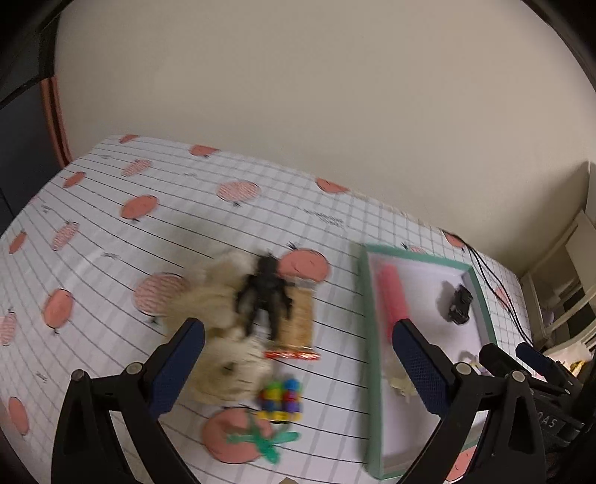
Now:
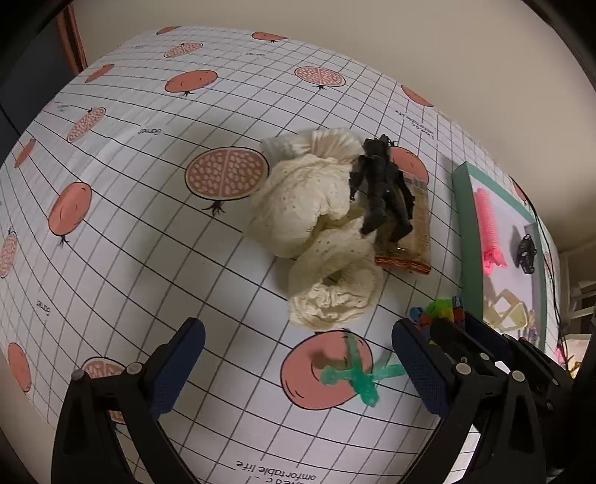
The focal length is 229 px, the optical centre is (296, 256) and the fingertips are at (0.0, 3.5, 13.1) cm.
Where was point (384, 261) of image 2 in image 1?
[271, 354]
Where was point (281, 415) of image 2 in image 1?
[207, 465]
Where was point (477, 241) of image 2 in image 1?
[374, 320]
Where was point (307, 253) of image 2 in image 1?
[201, 355]
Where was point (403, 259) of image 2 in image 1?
[288, 351]
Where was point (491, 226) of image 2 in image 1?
[397, 299]
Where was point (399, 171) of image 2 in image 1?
[281, 280]
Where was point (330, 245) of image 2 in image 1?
[215, 349]
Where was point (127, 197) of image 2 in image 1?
[98, 309]
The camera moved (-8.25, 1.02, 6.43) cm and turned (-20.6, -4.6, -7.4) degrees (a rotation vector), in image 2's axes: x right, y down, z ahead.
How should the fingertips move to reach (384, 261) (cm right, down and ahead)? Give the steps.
Match in image 1: (271, 354)
Lens distortion: too large to triangulate
Estimated depth ≈ 17.0 cm
Right of the camera ≈ 6.8 cm
Down from the camera ≈ 0.4 cm
From the fingertips = (right, down, depth) - fingertips = (6.8, 0.4, 17.0) - (0.0, 3.5, 13.1) = (6.8, -3.1, 3.9) cm
If I closed now, would that point be between the fingertips? no
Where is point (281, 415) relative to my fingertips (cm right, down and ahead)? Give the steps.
Match in image 1: (207, 465)
Lens distortion: too large to triangulate
Estimated depth ≈ 13.6 cm
Right of the camera ≈ -1.1 cm
Down from the camera ≈ 11.4 cm
From the fingertips = (right, down, depth) - fingertips = (-1.1, 11.4, 13.6) - (0.0, 3.5, 13.1) = (-1.1, 7.9, 0.5) cm
If I closed now, would that point be between the fingertips? no
